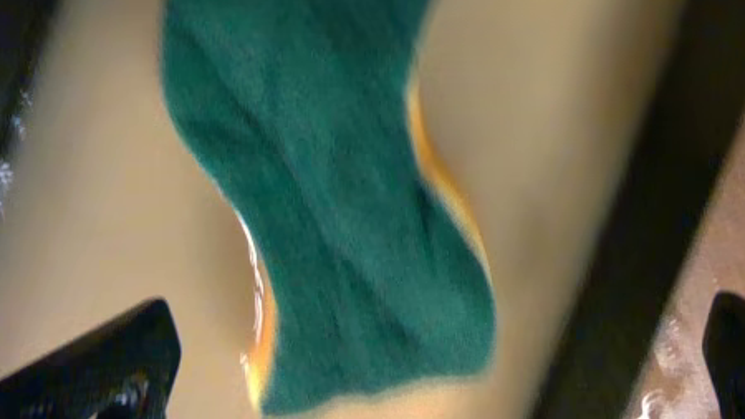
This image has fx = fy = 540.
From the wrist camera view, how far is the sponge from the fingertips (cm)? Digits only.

8.3

